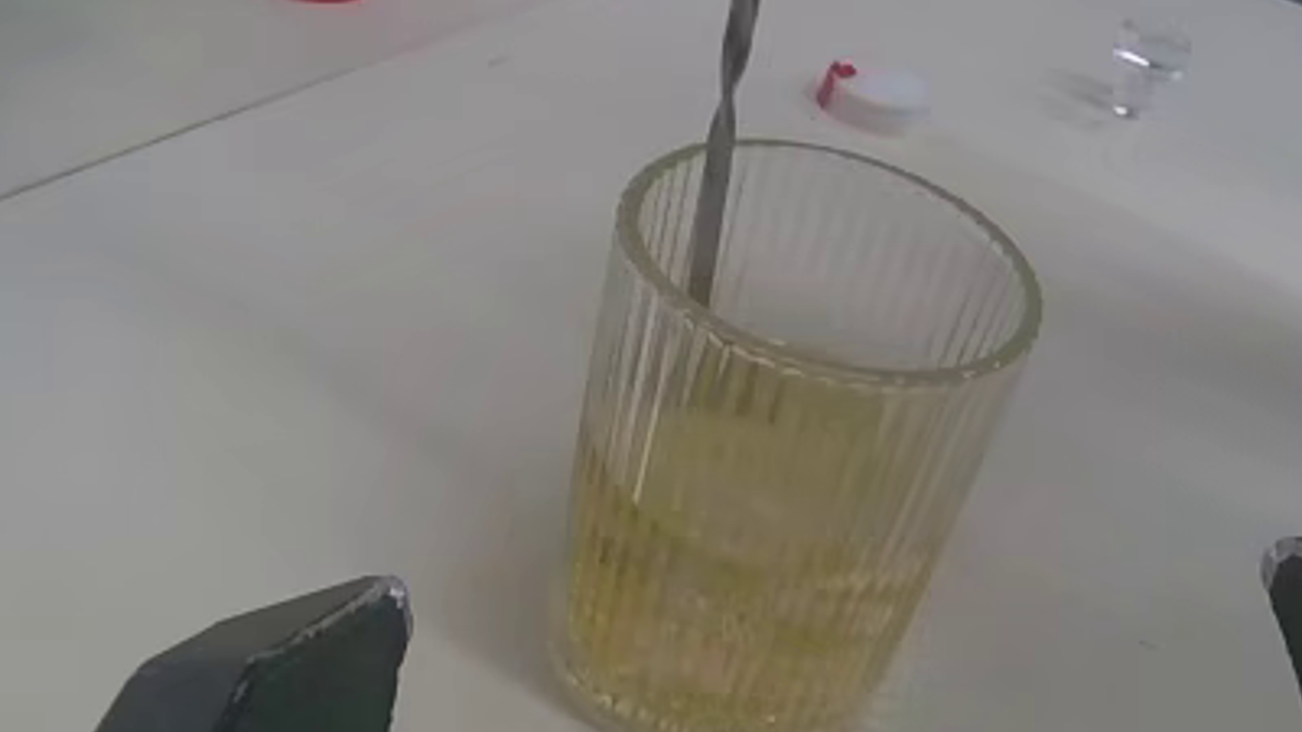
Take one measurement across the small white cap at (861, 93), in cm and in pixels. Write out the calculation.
Actual size ≈ 3.7 cm
Endpoints: (820, 84), (927, 110)
Apparent size = √((927 − 820)² + (110 − 84)²) = 110 px
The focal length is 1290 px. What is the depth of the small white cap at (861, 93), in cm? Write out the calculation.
Distance from the camera = focal length × actual size ÷ apparent size = 1290 × 3.7 ÷ 110 = 43.4 cm
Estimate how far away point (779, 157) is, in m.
0.217
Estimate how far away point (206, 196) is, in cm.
32.7
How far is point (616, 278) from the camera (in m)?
0.185
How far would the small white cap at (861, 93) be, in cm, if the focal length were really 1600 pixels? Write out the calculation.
Distance from the camera = focal length × actual size ÷ apparent size = 1600 × 3.7 ÷ 110 = 53.8 cm
